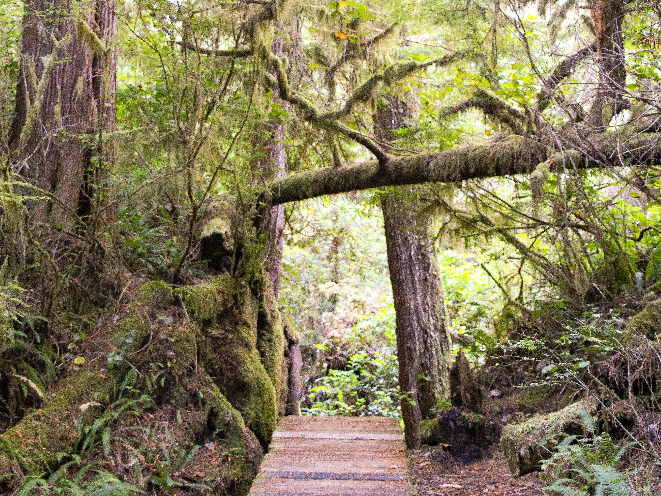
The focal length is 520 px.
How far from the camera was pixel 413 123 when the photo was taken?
823cm

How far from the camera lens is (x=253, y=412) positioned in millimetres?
5872

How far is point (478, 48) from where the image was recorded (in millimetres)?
7028

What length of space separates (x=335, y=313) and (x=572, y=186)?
9124 mm

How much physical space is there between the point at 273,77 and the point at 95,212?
278 centimetres

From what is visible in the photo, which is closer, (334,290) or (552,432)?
(552,432)

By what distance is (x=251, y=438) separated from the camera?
5494mm

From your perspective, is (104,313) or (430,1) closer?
(104,313)

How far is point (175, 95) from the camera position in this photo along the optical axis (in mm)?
5849

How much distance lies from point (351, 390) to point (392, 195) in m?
6.89

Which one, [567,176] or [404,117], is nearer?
[567,176]

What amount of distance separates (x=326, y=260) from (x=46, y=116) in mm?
10089

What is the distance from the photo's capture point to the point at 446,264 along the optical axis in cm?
1475

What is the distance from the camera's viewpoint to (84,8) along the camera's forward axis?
5908mm

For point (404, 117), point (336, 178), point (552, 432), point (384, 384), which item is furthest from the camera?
point (384, 384)

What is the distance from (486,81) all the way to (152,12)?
14.7 ft

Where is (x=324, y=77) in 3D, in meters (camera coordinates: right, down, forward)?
(-0.10, -2.89, 8.91)

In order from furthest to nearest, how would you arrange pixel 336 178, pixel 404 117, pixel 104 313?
1. pixel 404 117
2. pixel 336 178
3. pixel 104 313

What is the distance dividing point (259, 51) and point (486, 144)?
2.83 meters

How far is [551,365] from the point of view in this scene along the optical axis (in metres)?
4.53

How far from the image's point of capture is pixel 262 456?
18.2ft

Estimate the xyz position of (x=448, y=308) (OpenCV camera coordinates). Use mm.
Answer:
(3029, 1553, 13509)

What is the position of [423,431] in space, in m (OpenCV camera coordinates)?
(1.11, 2.18, 6.27)
